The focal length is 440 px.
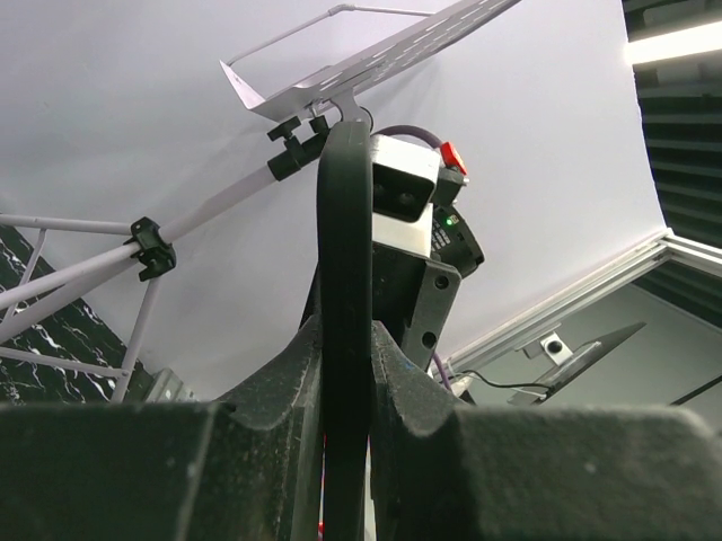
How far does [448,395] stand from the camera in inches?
3.33

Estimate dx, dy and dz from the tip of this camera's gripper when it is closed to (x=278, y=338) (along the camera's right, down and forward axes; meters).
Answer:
(-0.136, 0.101, 0.668)

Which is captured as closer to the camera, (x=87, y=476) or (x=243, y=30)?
(x=87, y=476)

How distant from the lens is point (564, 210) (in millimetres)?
783

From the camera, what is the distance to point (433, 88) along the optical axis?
0.676 metres

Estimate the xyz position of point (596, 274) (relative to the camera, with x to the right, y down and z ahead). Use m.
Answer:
(0.463, 0.001, 0.835)

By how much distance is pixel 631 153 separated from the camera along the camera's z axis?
29.76 inches

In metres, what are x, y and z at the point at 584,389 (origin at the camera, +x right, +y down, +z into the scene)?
(1.625, 0.808, 3.067)

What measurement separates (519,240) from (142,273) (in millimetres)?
624

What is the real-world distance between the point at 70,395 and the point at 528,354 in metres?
0.760

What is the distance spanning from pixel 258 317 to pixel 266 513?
2.488 feet

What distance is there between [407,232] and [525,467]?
0.237 m

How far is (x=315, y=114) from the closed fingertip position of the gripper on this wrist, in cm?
35.2

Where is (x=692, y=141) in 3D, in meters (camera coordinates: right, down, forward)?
(1.811, -0.708, 2.328)

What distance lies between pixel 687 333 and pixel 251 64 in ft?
11.495

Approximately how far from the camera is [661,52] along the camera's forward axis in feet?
6.834

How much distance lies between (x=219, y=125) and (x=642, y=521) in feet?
2.343

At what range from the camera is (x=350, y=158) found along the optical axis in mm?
97

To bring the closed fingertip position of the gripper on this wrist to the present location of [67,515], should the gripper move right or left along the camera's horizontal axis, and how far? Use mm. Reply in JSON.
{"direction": "left", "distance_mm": 17}

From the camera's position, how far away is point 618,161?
2.489 ft

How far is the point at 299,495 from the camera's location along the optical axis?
2.51 inches

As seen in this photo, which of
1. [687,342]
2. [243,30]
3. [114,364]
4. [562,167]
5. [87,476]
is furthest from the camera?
[687,342]

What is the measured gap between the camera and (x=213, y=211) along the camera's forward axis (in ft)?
1.504

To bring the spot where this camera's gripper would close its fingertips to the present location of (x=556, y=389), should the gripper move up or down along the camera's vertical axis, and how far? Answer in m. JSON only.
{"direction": "down", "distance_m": 0.157}

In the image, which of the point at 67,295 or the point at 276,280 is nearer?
the point at 67,295

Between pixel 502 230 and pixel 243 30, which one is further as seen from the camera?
pixel 502 230

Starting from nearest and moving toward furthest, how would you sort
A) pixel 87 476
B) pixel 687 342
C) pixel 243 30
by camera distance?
pixel 87 476 → pixel 243 30 → pixel 687 342
